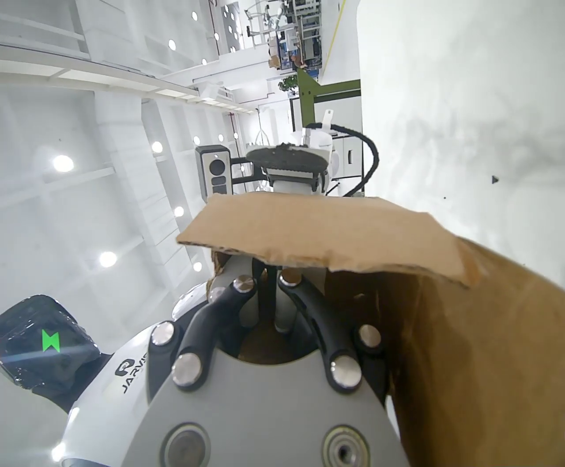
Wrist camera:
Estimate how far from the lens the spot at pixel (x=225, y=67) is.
4.10 metres
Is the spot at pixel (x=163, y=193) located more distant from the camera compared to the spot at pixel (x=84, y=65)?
yes
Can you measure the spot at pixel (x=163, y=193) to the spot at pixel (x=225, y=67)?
2.88 metres
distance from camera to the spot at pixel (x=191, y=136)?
5.02 metres
